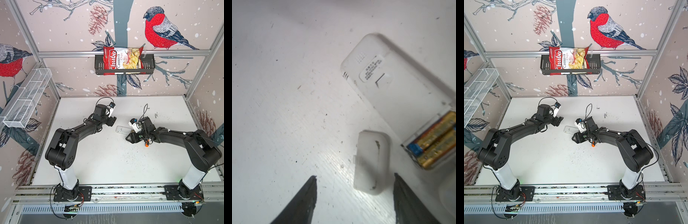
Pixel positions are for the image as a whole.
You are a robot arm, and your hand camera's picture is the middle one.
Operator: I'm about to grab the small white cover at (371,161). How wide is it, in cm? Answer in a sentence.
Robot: Measured across, the small white cover at (371,161) comes to 3.3 cm.
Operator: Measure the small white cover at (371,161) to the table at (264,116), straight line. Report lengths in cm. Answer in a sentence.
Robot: Taking depth into account, the small white cover at (371,161) and the table at (264,116) are 20.1 cm apart.
